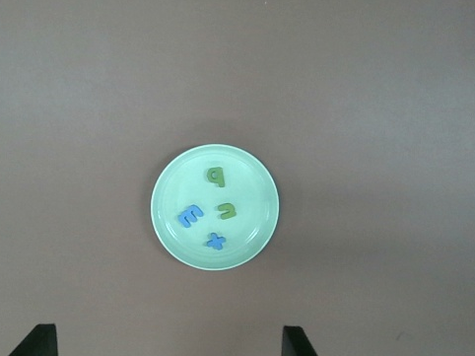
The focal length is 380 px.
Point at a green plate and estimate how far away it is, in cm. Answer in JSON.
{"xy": [215, 208], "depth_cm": 61.7}
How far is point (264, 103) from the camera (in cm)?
59.8
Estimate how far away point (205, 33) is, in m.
0.578
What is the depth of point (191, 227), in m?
0.620
